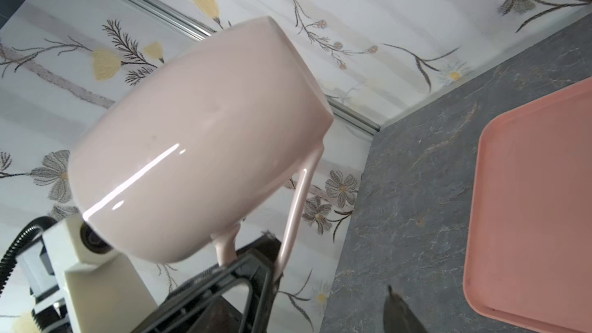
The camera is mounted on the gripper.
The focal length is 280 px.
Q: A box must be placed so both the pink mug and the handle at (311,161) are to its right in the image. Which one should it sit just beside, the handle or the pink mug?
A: the pink mug
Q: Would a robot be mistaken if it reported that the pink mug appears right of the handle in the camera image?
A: yes
